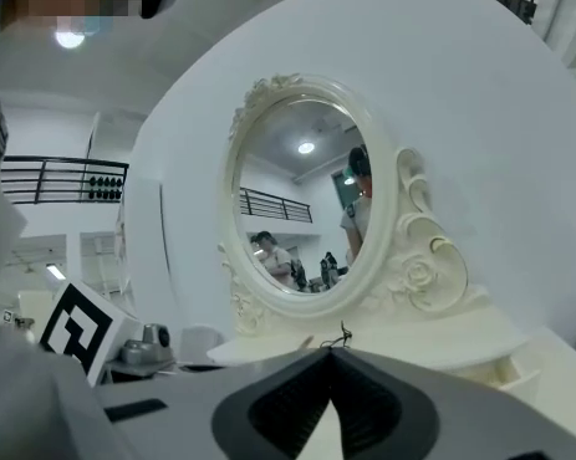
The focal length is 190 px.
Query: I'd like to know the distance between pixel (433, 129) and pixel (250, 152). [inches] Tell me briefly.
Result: About 20.9 in.
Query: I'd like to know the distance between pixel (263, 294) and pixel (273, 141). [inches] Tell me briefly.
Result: About 17.7 in.
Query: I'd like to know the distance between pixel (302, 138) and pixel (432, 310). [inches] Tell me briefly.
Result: About 20.3 in.
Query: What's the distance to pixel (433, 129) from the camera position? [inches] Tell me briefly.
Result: Somewhere near 11.2 in.
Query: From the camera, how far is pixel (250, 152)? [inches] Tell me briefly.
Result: About 24.6 in from the camera.
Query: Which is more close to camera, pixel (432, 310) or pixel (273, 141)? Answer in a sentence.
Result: It looks like pixel (432, 310) is nearer.
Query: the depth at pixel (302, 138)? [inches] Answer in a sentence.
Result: Its depth is about 19.7 in.
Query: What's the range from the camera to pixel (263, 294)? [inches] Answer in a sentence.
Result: Its depth is about 19.8 in.
